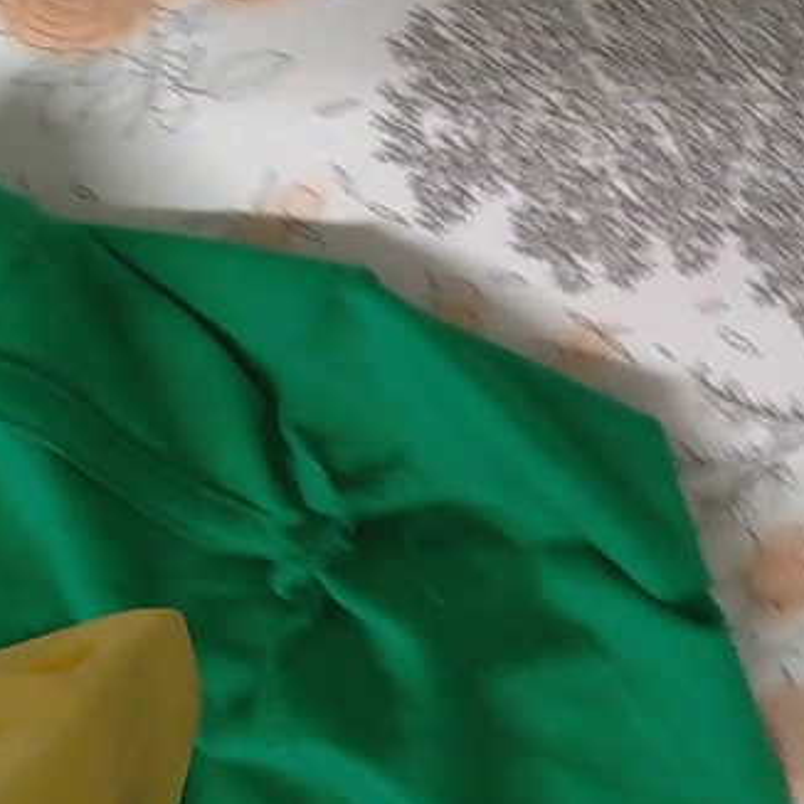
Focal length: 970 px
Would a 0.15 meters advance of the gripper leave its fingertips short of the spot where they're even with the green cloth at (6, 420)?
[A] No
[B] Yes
[A] No
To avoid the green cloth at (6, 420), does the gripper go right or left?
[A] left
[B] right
[B] right
